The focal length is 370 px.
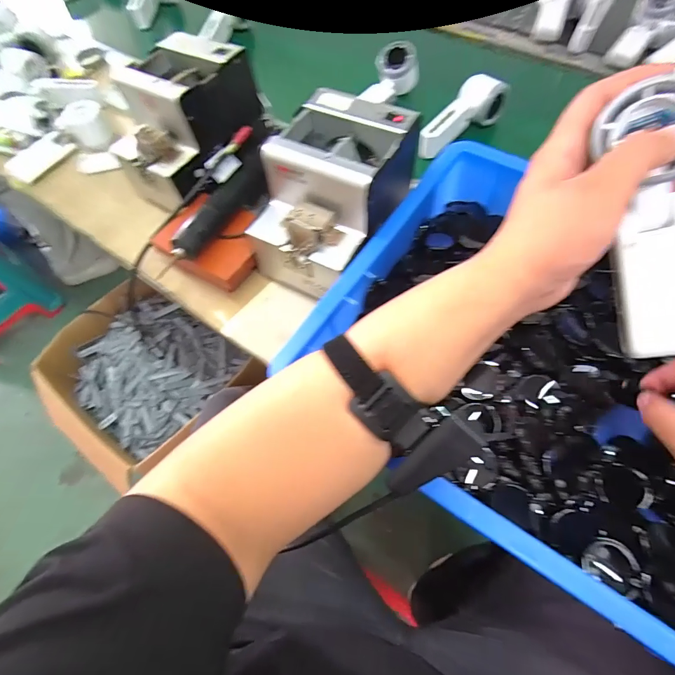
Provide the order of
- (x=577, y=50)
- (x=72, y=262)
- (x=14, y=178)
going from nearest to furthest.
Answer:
(x=14, y=178), (x=577, y=50), (x=72, y=262)

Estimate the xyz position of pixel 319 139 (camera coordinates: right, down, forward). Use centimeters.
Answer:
(-2.1, -23.1, 43.3)

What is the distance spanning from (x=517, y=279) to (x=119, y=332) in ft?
2.979

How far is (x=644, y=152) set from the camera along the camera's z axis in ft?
0.651

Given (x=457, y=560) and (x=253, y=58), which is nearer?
(x=457, y=560)

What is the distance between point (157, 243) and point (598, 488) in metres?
0.545

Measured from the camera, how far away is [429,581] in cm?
71.6

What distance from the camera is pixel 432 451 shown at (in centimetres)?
24.1

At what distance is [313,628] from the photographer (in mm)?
340

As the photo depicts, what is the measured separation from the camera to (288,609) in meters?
0.367

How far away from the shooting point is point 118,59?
0.745 metres

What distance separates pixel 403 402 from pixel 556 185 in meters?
0.156

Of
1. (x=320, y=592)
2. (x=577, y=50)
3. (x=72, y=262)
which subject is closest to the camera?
(x=320, y=592)

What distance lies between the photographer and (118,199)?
0.578m

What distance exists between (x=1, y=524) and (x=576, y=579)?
146.2cm

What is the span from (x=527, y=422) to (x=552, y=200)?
0.201m

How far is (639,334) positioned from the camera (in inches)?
9.82

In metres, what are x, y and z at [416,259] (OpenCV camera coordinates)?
(0.094, -0.093, 0.443)

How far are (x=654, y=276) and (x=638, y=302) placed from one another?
0.061 ft

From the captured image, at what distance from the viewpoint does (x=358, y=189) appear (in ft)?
1.169

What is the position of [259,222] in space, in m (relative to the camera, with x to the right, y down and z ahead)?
(-0.087, -0.129, 0.415)

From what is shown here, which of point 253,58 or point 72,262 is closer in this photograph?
point 253,58

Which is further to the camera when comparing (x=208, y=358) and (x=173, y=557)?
(x=208, y=358)
